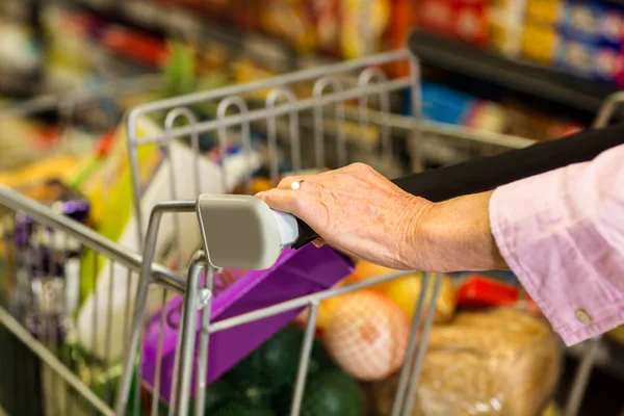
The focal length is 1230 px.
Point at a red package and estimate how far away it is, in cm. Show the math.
Pixel: (491, 294)
Edges: (458, 290), (536, 304)
Size in pixels = √((536 - 458)² + (304 - 290)²) = 79 px
Actual size ≈ 10.2 cm
Distance = focal length · actual size / size in pixels = 1230 · 10.2 / 79 = 158.8 cm
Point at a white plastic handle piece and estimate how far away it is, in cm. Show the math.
Pixel: (243, 231)
Edges: (198, 218), (291, 243)
Size in pixels = √((291 - 198)² + (243 - 218)²) = 96 px
Actual size ≈ 8.1 cm
Distance = focal length · actual size / size in pixels = 1230 · 8.1 / 96 = 103.8 cm
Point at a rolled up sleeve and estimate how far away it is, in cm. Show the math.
Pixel: (569, 243)
Edges: (559, 171), (581, 339)
Size in pixels = √((581 - 559)² + (339 - 171)²) = 169 px
Actual size ≈ 14.0 cm
Distance = focal length · actual size / size in pixels = 1230 · 14.0 / 169 = 101.9 cm
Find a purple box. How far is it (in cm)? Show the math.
Pixel: (243, 301)
Edges: (141, 371), (341, 255)
Size in pixels = √((341 - 141)² + (371 - 255)²) = 231 px
Actual size ≈ 23.8 cm
Distance = focal length · actual size / size in pixels = 1230 · 23.8 / 231 = 126.7 cm
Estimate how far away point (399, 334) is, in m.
1.393
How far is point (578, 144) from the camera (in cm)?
118.5
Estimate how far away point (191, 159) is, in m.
1.597
